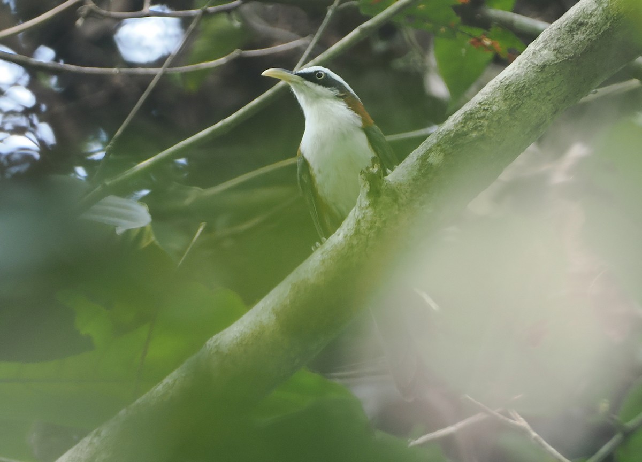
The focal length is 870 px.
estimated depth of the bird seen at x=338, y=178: 50.9 cm
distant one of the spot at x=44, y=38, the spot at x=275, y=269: the spot at x=44, y=38
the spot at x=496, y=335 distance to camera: 41.7 cm
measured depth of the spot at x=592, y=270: 40.5 cm
